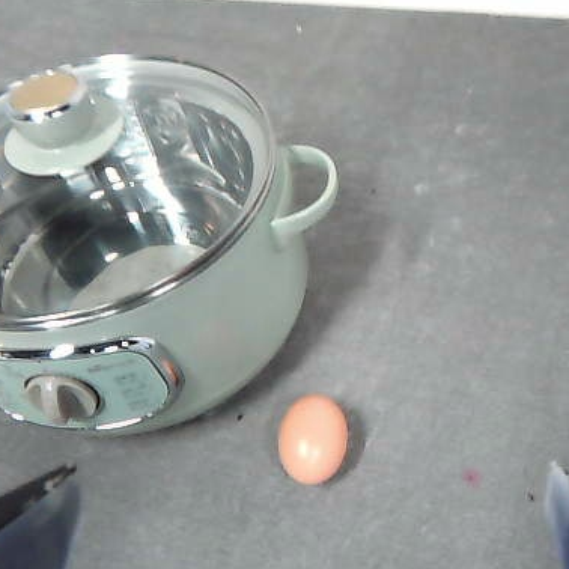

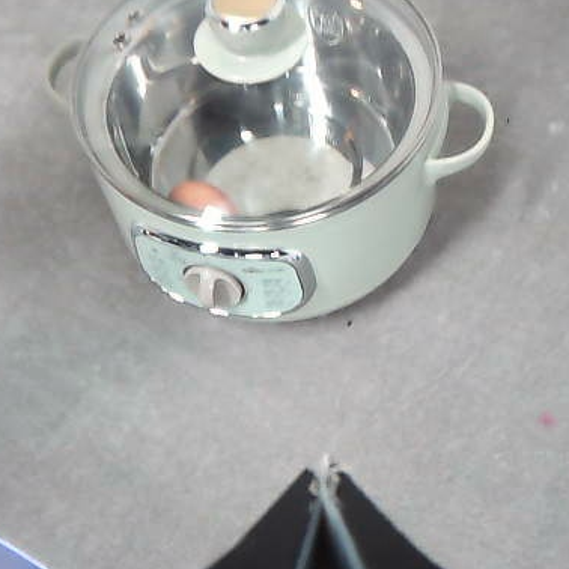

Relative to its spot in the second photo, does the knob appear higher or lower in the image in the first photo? lower
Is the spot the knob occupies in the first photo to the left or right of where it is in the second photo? left
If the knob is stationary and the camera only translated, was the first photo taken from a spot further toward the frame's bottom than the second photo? no
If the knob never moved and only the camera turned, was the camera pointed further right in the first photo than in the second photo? yes
